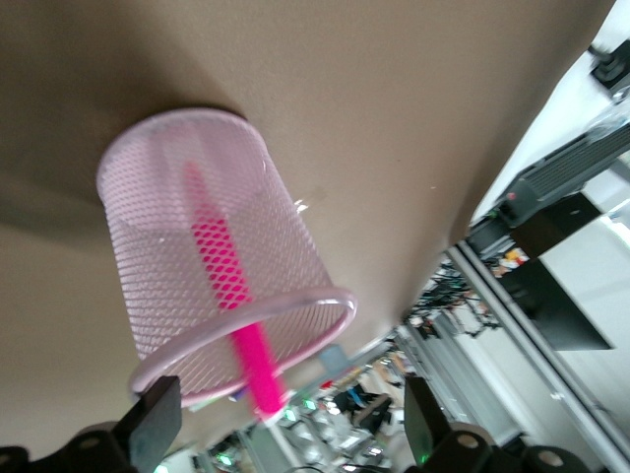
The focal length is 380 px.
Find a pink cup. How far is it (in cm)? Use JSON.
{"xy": [158, 211], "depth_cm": 14.8}
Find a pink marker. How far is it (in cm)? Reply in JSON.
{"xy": [228, 297], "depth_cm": 14.0}
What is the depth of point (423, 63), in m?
0.23
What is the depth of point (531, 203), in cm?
63.9
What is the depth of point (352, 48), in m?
0.19
